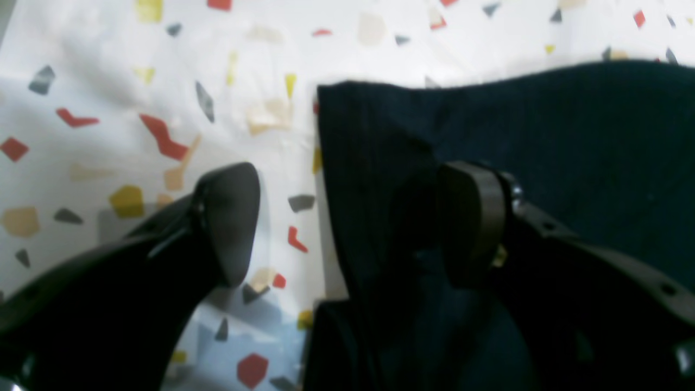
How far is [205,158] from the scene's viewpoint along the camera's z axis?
0.115 meters

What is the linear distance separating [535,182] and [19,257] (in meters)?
0.199

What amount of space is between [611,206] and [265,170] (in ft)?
0.486

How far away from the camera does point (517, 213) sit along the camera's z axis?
7.3cm

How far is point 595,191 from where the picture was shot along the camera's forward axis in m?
0.125

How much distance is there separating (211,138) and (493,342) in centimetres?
13.7

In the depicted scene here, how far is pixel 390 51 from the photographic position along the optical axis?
120 millimetres

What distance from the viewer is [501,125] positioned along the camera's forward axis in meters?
0.116

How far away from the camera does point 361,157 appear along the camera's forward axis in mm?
115

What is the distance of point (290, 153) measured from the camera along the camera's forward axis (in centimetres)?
11.9

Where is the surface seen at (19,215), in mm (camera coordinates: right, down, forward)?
(-120, 6, 104)

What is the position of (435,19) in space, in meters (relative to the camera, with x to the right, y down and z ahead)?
(0.034, -0.074, 0.121)

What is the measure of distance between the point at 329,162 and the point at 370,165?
1.8 cm

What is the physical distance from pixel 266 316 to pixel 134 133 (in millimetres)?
88

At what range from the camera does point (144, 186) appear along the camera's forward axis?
0.112 metres

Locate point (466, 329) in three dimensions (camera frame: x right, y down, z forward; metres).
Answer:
(0.045, 0.052, 0.116)

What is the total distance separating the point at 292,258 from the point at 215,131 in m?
0.059

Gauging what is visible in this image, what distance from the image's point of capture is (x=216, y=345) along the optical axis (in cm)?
12.1
